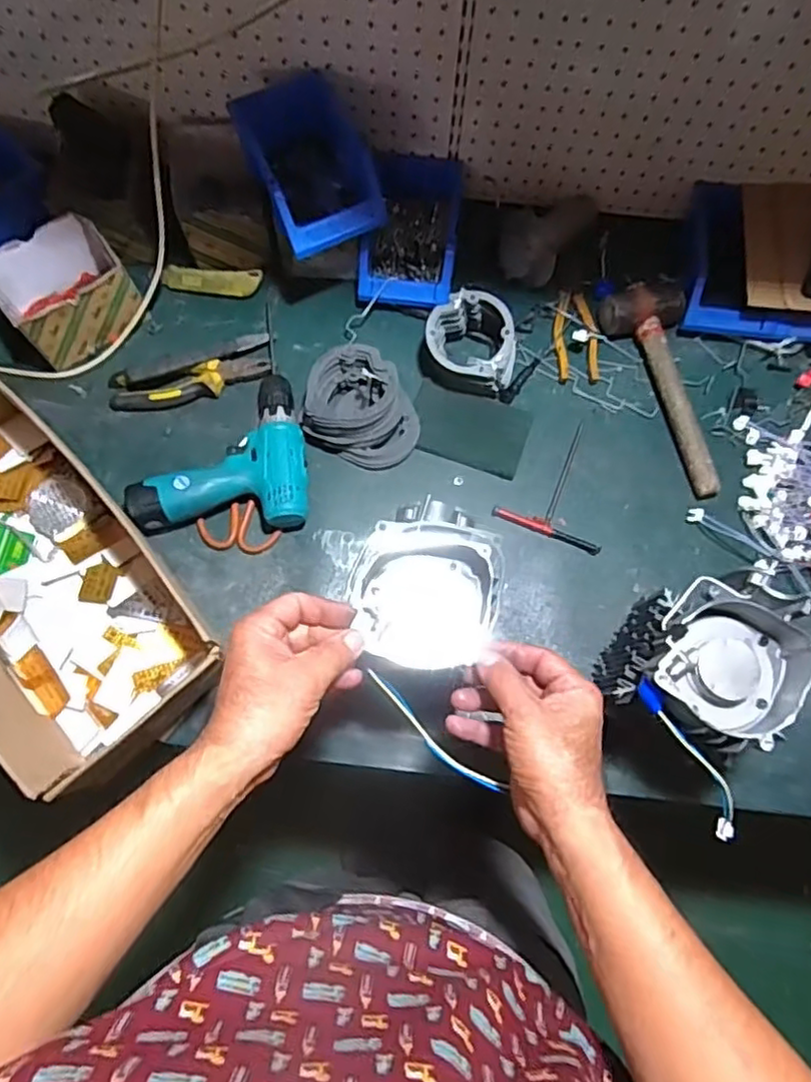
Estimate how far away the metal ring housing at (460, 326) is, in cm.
77.9
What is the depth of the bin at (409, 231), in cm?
81.5
